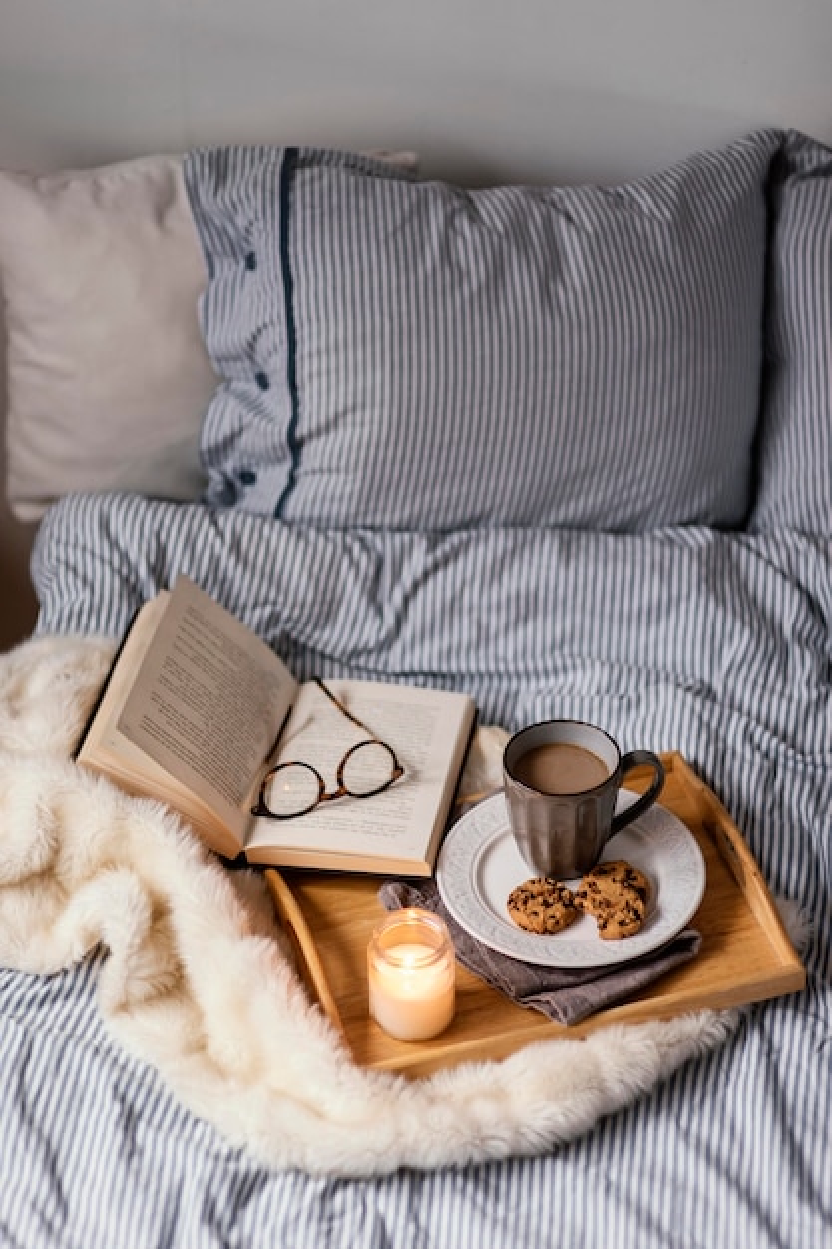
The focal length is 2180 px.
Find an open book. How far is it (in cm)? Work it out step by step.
Location: (268, 721)
Endpoints: (108, 681), (447, 813)
Size in pixels = sqrt((447 - 108)^2 + (813 - 681)^2) = 364 px
Physical size ≈ 30.7 cm
Depth = focal length * physical size / size in pixels = 2180 * 30.7 / 364 = 183.9 cm
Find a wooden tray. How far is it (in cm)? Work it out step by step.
Location: (513, 1026)
Endpoints: (310, 982), (781, 922)
Size in pixels = sqrt((781 - 310)^2 + (982 - 922)^2) = 475 px
Physical size ≈ 36.9 cm
Depth = focal length * physical size / size in pixels = 2180 * 36.9 / 475 = 169.4 cm
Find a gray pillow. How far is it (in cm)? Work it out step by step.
Location: (481, 342)
Endpoints: (206, 334), (761, 350)
Size in pixels = sqrt((761 - 206)^2 + (350 - 334)^2) = 555 px
Physical size ≈ 53.6 cm
Depth = focal length * physical size / size in pixels = 2180 * 53.6 / 555 = 210.5 cm
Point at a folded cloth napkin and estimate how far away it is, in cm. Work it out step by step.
Location: (543, 980)
Endpoints: (384, 904), (647, 984)
Size in pixels = sqrt((647 - 384)^2 + (984 - 904)^2) = 275 px
Physical size ≈ 20.9 cm
Depth = focal length * physical size / size in pixels = 2180 * 20.9 / 275 = 165.7 cm
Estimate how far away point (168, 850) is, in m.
1.734
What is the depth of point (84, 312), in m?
2.210
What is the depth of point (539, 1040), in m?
1.632
